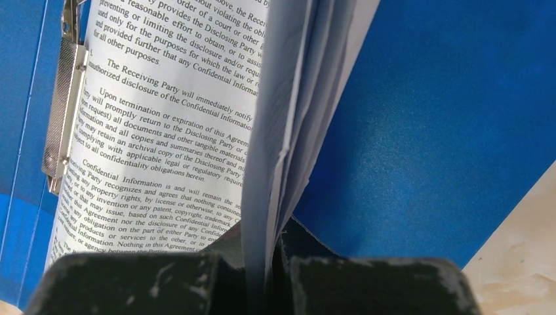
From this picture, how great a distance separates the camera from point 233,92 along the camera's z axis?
0.133 m

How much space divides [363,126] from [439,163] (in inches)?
1.59

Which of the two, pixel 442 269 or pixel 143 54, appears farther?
pixel 143 54

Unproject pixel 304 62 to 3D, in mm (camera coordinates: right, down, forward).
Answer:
(8, -31, 91)

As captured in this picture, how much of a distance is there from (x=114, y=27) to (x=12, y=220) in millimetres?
171

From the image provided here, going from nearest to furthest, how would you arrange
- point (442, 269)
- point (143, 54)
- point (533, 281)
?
point (442, 269)
point (143, 54)
point (533, 281)

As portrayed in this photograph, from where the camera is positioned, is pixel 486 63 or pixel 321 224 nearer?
pixel 486 63

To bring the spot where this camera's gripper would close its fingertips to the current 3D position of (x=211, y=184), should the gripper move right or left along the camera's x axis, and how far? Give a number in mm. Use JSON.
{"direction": "left", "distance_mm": 31}

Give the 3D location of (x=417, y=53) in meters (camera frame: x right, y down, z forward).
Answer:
(0.062, -0.047, 0.125)

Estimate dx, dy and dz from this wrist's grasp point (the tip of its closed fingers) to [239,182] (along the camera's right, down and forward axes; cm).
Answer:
(-1.6, -0.9, 0.1)

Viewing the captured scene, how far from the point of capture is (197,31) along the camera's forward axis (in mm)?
120

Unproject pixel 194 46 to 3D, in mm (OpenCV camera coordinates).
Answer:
(-36, -49, 121)

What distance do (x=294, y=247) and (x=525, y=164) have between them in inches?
4.77

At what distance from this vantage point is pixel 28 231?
0.193 metres

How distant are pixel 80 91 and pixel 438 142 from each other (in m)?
0.166

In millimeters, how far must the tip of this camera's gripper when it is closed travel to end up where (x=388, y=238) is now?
66

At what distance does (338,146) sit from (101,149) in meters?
0.110

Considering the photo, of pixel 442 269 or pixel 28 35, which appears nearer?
pixel 442 269

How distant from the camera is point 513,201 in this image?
0.437ft

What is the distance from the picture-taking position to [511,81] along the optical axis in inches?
4.77

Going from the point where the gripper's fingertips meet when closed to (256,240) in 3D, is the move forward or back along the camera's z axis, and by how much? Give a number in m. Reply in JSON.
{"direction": "back", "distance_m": 0.065}

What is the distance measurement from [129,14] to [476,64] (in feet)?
0.483

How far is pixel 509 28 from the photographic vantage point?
117 millimetres

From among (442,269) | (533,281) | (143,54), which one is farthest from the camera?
(533,281)

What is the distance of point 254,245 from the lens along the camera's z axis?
8.1cm

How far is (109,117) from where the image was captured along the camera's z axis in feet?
0.397

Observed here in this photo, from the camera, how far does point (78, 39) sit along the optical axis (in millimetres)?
128
